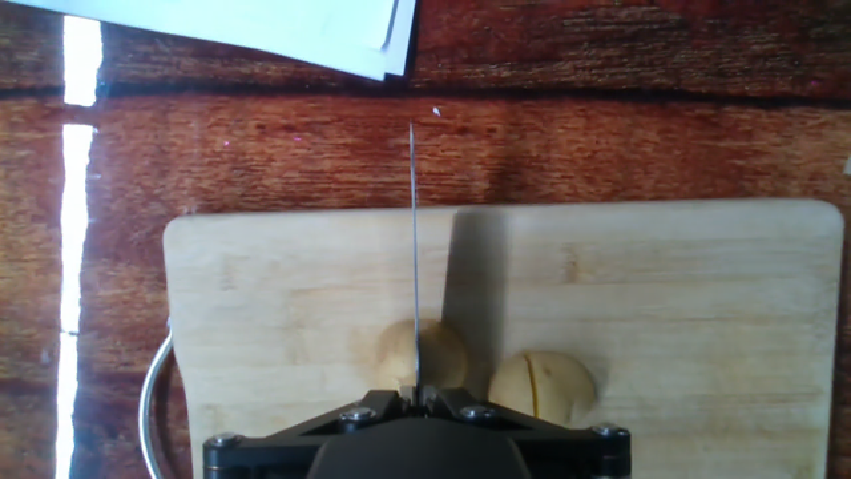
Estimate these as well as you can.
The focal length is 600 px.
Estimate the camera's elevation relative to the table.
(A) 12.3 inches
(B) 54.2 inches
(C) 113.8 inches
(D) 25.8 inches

(A) 12.3 inches

